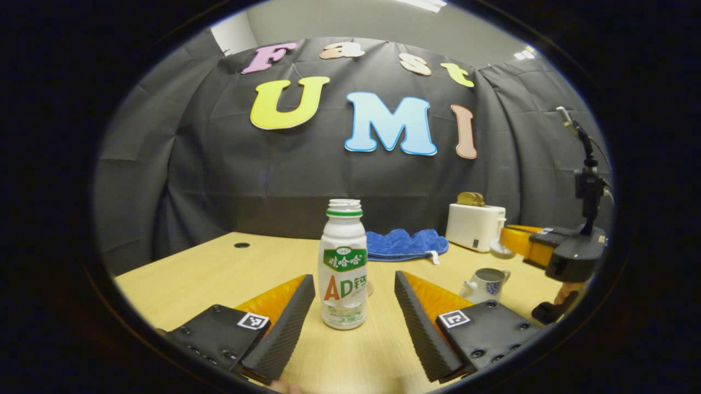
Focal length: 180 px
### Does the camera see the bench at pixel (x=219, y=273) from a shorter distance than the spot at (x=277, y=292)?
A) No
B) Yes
A

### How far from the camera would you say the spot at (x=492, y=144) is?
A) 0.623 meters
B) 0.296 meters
A

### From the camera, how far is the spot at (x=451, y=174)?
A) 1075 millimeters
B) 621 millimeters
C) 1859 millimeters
B

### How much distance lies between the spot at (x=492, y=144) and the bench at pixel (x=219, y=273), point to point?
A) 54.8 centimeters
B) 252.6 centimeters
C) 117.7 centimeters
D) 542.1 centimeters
C

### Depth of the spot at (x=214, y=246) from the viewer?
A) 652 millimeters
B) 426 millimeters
B

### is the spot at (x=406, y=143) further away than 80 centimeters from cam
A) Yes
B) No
B

